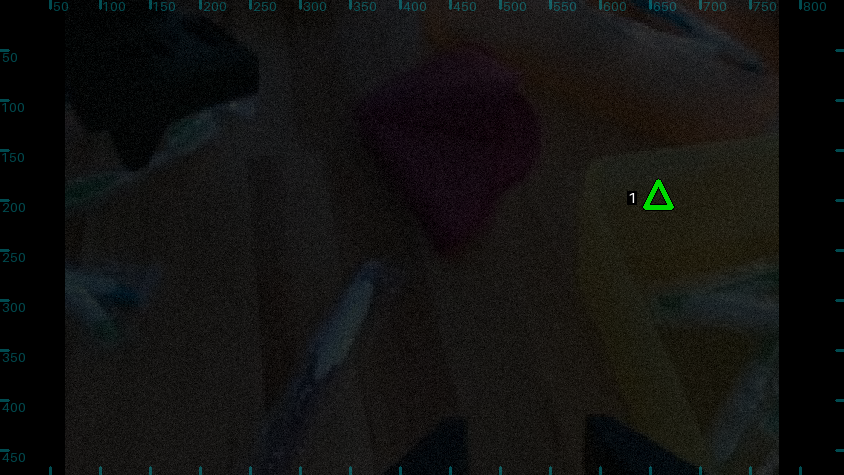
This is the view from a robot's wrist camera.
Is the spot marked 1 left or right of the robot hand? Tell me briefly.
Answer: Going by the photo, right.
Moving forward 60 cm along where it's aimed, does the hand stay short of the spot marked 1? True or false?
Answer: False
